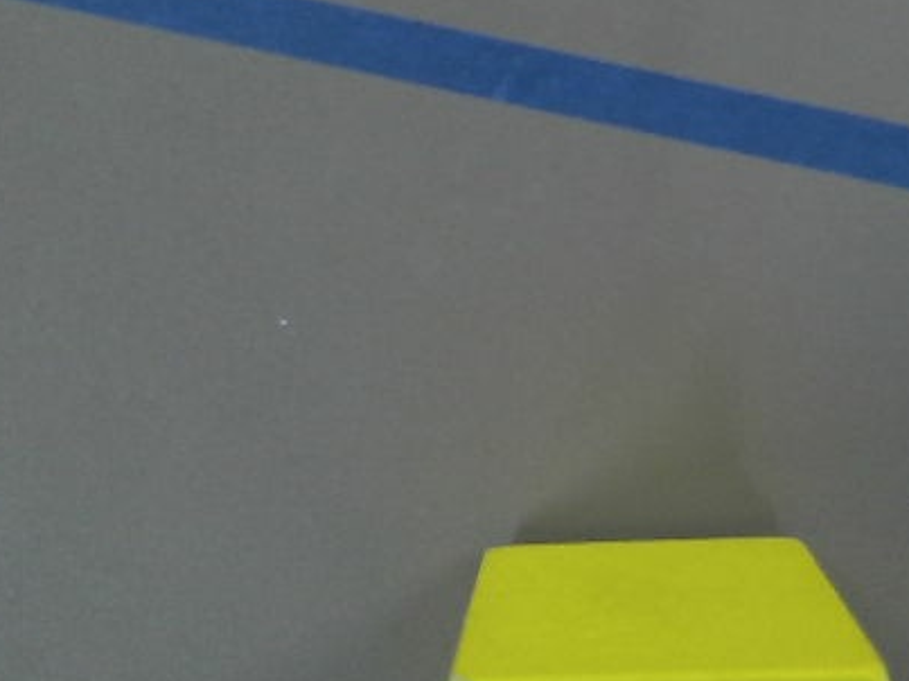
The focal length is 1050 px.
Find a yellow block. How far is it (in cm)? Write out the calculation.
Pixel: (675, 650)
Edges: (459, 651), (876, 651)
Size in pixels = 876 - 459 = 417 px
Actual size ~ 5.0 cm
Depth = focal length * actual size / size in pixels = 1050 * 5.0 / 417 = 12.6 cm
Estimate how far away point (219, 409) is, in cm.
17.2
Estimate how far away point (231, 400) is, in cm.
17.2
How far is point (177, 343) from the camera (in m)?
0.172
